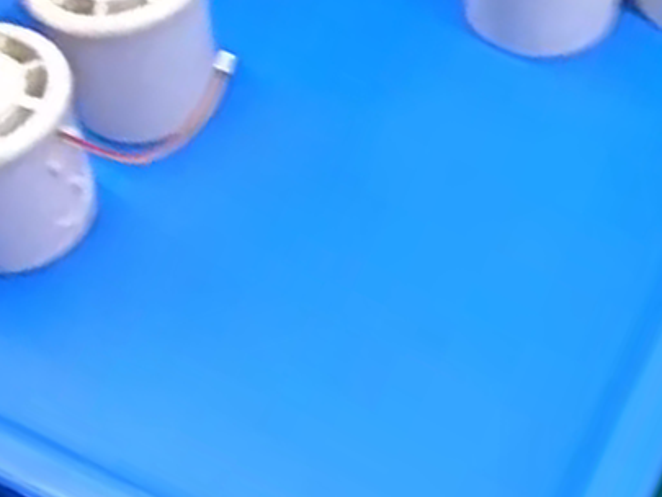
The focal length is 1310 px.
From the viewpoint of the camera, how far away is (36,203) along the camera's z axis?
389 mm

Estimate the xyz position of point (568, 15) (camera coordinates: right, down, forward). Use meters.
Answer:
(0.079, -0.078, 0.443)

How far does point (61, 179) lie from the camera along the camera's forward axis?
0.39 metres

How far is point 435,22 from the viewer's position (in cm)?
48.7

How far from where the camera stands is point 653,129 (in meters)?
0.50

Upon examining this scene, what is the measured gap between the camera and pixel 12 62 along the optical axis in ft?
1.28

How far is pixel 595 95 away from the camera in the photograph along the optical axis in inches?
19.50

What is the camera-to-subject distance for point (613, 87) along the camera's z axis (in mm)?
495

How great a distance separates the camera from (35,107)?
372 millimetres

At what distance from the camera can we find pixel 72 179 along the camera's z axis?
397mm

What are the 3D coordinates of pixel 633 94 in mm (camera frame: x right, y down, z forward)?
(113, -58, 496)
